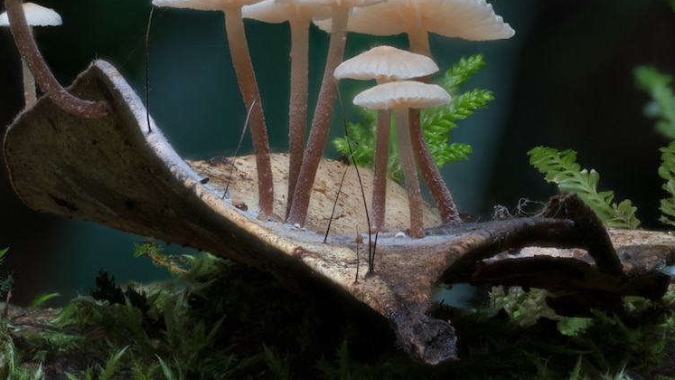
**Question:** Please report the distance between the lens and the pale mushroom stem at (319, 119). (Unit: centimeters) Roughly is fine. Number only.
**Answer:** 8

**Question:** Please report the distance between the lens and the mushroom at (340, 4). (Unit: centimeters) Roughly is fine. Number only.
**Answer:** 8

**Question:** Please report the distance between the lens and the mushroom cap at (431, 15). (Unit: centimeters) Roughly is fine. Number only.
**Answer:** 8

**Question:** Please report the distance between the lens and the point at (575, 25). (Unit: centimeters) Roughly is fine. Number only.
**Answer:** 11

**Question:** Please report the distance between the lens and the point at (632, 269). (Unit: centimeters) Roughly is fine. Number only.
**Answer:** 7

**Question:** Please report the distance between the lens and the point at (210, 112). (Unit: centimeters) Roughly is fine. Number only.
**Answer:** 11

